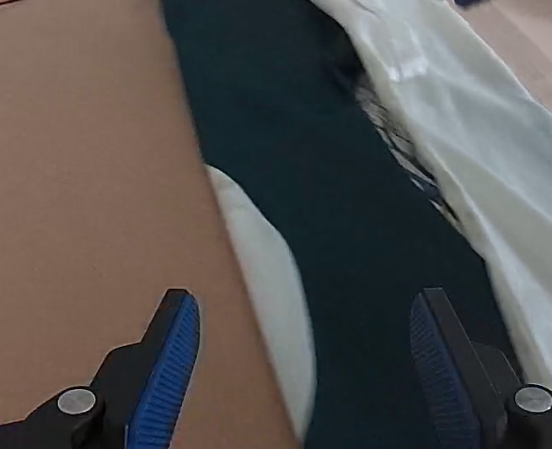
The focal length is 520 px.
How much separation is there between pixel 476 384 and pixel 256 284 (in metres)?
0.165

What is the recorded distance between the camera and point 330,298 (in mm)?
229

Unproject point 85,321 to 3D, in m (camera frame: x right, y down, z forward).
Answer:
(-0.088, 0.046, 0.227)

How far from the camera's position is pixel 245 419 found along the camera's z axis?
0.655ft

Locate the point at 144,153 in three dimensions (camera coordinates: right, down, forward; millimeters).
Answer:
(-77, -40, 296)

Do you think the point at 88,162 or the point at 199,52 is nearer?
the point at 88,162

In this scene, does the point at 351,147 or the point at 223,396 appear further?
the point at 351,147

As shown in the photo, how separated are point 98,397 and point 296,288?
0.165 m

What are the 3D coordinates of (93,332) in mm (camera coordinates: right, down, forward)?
(-82, 50, 223)

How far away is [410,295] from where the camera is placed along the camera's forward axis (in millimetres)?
229

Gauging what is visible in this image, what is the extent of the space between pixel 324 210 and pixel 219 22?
0.205m

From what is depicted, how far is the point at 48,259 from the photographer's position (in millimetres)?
249

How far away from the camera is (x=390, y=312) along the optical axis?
22.4 cm

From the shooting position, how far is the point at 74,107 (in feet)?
1.067

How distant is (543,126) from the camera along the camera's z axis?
0.992ft

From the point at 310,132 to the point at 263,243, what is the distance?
0.256ft

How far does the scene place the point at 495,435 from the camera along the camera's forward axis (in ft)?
0.225

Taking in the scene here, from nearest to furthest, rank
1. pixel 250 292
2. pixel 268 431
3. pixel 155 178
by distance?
pixel 268 431, pixel 250 292, pixel 155 178

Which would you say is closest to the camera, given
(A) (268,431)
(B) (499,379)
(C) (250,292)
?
(B) (499,379)

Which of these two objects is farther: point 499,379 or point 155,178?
point 155,178

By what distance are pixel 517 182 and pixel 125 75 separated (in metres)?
0.268

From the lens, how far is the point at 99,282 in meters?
0.240

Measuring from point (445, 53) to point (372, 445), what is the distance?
0.297 meters
